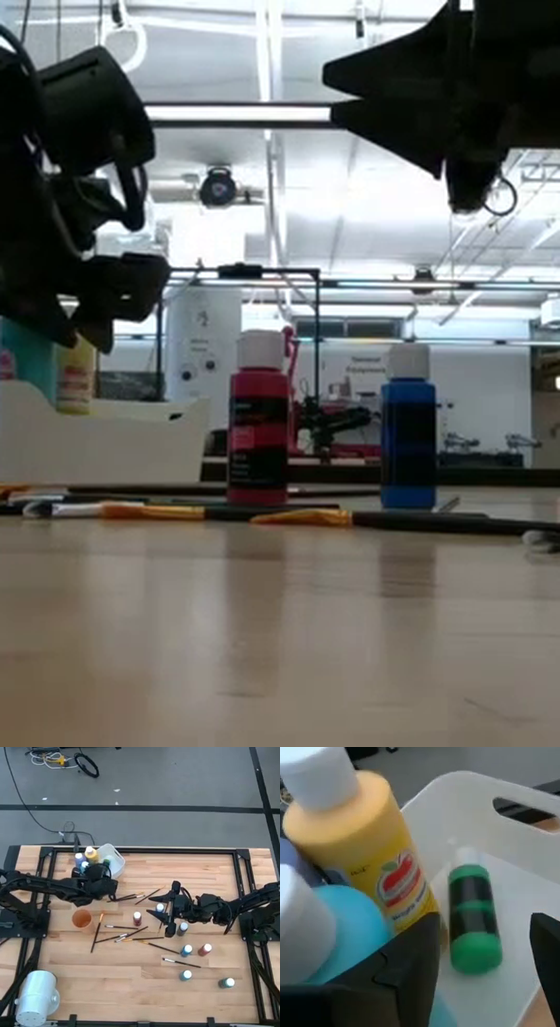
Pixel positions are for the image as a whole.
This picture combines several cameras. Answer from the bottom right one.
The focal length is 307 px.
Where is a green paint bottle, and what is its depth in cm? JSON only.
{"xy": [473, 919], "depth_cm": 21.0}
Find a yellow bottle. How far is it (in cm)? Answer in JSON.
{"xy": [357, 844], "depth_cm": 12.5}
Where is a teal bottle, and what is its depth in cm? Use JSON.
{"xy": [297, 940], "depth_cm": 7.0}
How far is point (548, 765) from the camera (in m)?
1.760
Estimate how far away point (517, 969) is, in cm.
21.6
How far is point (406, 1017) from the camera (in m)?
0.065
